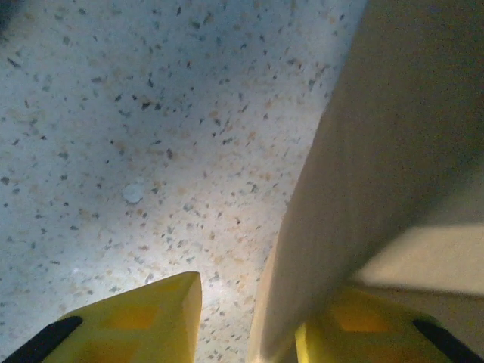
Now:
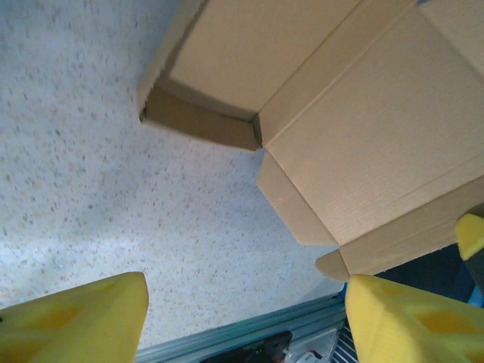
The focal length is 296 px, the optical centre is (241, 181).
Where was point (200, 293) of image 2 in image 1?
out of view
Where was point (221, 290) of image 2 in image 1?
out of view
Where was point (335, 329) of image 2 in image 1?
out of view
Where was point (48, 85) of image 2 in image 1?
[277, 200]
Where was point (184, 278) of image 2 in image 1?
out of view
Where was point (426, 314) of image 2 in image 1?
on the gripper
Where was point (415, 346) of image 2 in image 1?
on the gripper
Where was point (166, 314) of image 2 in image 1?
out of view
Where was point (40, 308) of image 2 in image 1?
on the gripper
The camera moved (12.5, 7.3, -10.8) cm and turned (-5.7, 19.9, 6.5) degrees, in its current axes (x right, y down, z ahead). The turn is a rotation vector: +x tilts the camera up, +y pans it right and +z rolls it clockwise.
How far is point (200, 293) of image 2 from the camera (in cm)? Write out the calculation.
Same point in image 1: out of view, so can't triangulate
Estimated depth ~ 39.8 cm
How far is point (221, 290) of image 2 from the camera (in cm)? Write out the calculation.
Same point in image 1: out of view, so can't triangulate
Estimated depth ~ 42.1 cm
